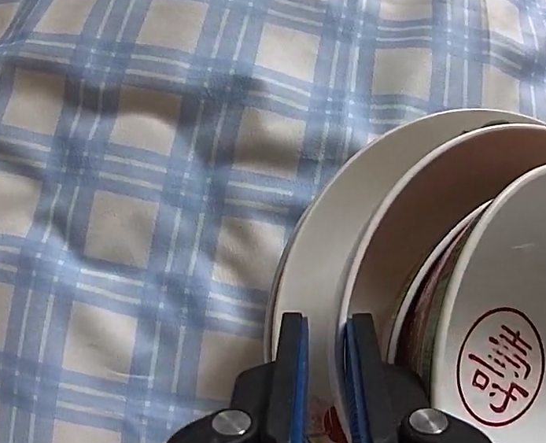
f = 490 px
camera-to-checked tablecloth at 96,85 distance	8 in
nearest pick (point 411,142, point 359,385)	Point 359,385
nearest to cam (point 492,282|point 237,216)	Point 492,282
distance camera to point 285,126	8 in
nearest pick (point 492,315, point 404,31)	Point 492,315
